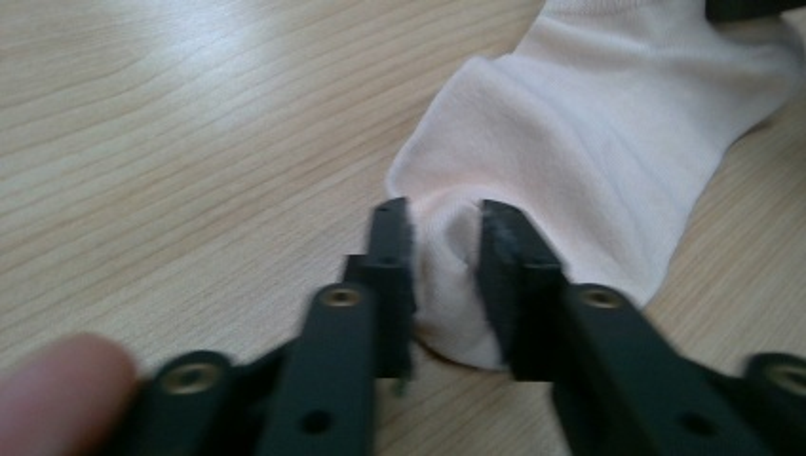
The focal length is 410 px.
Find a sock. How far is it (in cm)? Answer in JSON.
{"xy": [580, 128], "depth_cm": 13.0}
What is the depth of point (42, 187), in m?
0.110
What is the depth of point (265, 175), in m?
0.121
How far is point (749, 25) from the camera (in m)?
0.179
